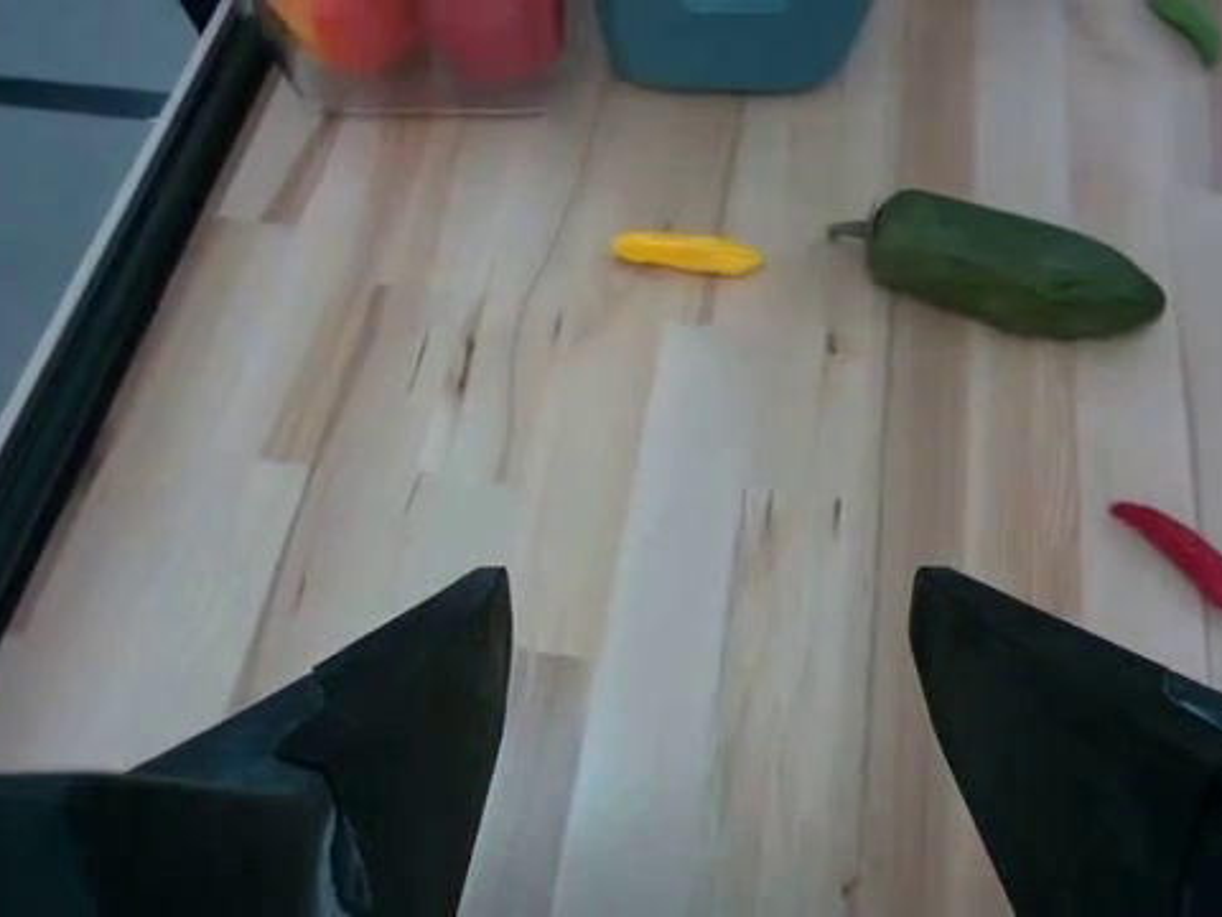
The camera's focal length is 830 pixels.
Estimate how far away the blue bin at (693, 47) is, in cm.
39.1
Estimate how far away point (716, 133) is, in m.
0.40
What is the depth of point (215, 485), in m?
0.34
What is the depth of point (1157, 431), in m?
0.33
